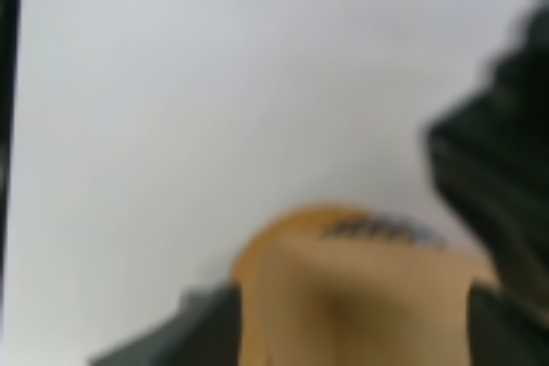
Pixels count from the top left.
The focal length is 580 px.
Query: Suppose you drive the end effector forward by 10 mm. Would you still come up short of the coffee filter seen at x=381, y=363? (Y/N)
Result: Y
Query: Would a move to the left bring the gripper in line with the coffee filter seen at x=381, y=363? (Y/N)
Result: N
